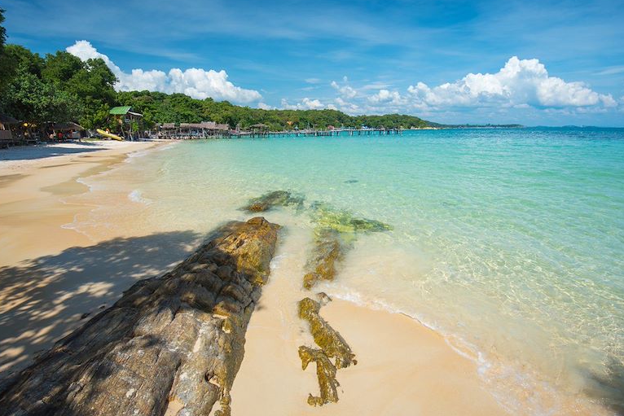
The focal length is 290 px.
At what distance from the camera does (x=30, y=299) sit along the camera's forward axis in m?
5.17

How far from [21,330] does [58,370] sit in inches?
87.6

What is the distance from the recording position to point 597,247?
7.85 m

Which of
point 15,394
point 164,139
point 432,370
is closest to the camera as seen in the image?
point 15,394

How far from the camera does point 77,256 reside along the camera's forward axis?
6905 mm

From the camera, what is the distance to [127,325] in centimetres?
369

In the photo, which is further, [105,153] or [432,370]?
[105,153]

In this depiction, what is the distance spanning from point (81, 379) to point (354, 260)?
564cm

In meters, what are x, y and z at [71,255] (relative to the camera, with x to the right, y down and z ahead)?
(-5.67, 1.11, 6.98)

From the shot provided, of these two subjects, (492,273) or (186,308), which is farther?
(492,273)

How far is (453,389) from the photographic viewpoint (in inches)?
150

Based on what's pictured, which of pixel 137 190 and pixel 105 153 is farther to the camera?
pixel 105 153

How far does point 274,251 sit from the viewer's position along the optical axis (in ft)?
25.4

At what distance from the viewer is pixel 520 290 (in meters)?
6.10

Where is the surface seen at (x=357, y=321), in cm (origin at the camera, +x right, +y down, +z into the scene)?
(77, 195, 505)

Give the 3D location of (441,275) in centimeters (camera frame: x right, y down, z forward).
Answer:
(295, 154, 667)

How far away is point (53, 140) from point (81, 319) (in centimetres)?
5075

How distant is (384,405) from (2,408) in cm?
368

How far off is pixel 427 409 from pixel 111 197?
14.3 m

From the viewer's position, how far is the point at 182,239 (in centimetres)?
837

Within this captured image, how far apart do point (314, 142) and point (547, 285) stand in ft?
216

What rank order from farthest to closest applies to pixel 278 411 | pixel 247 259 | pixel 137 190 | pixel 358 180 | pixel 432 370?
pixel 358 180 > pixel 137 190 > pixel 247 259 > pixel 432 370 > pixel 278 411

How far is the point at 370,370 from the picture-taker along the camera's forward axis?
13.2ft
